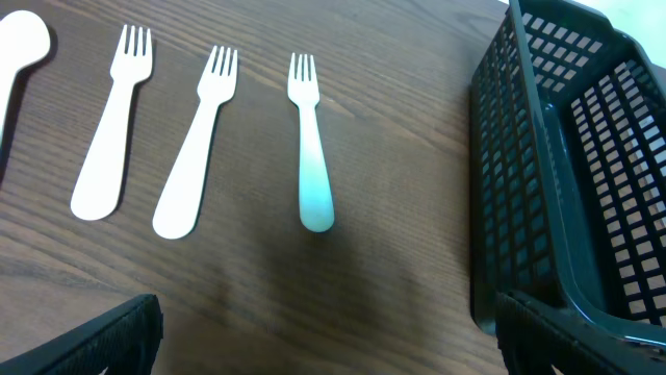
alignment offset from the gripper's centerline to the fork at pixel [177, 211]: Left by 9 cm, down by 3 cm
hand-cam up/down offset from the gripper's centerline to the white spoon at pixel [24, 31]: Up by 7 cm
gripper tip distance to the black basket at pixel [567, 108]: 36 cm
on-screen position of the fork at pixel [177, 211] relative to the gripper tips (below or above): Above
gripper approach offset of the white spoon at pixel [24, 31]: 19 cm
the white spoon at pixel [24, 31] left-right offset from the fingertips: Left by 22 cm
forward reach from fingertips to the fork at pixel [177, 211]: 10 cm
